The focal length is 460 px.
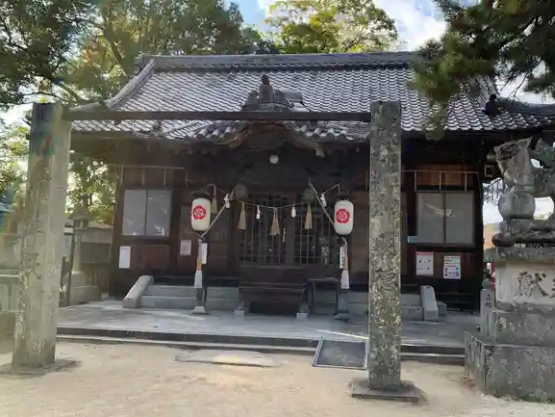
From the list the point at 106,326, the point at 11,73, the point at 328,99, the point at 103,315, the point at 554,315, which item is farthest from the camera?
the point at 11,73

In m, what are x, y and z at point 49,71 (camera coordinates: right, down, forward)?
(-9.63, -5.78, 20.06)

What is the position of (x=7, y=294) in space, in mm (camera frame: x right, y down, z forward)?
(-4620, 1468, 8125)

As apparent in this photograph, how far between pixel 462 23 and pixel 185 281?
951 centimetres

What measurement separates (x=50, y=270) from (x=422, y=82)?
5.41m

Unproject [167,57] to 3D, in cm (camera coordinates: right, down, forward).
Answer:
(-421, -582, 1803)

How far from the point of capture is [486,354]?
5.42 metres

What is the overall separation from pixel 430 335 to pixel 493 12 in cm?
567

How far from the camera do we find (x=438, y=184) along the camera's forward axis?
482 inches

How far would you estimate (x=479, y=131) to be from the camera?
10.7m

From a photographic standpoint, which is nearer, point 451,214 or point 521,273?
point 521,273

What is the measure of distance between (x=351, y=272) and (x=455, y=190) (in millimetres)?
3540

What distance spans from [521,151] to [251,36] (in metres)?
21.1

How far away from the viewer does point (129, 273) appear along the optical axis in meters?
13.2

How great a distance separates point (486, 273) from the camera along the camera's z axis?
13101 millimetres

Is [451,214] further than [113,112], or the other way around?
[451,214]

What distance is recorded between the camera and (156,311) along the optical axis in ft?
37.2

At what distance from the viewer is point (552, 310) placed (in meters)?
5.46

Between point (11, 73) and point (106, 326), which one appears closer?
point (106, 326)

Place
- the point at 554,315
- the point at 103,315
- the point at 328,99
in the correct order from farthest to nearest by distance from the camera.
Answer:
the point at 328,99 → the point at 103,315 → the point at 554,315

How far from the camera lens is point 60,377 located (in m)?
5.75

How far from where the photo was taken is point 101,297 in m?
14.4

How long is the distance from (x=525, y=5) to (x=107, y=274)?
45.6 feet
